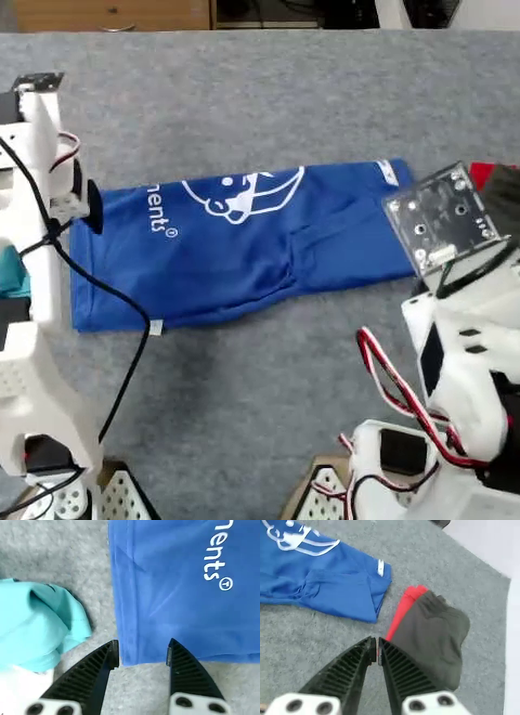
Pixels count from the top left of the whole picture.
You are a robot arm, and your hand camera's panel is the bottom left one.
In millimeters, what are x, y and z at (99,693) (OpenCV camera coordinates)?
(-13, 41, 97)

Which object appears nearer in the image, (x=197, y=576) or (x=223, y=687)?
(x=197, y=576)

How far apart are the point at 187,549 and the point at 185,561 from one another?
0.011 m

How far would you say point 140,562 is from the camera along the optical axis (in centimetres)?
16.8

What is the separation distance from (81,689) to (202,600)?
14.8 cm

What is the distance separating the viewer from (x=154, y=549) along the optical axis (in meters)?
0.162

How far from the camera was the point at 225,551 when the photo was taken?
0.165 m

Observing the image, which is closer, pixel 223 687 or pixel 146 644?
pixel 146 644

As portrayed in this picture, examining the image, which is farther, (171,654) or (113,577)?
(113,577)

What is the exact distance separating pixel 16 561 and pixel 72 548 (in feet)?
0.188

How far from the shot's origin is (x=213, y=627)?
0.645 ft

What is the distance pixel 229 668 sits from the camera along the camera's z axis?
24.0 cm

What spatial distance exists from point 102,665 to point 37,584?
0.092m

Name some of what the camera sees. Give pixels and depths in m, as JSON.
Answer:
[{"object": "teal shirt", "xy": [36, 625], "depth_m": 0.154}, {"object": "white shirt", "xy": [22, 686], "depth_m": 0.234}]

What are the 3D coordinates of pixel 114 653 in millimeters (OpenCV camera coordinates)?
(-7, 25, 124)

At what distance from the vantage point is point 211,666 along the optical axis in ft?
0.780

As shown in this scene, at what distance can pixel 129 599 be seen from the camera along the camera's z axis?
18.4 centimetres

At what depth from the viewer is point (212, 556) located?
6.57 inches
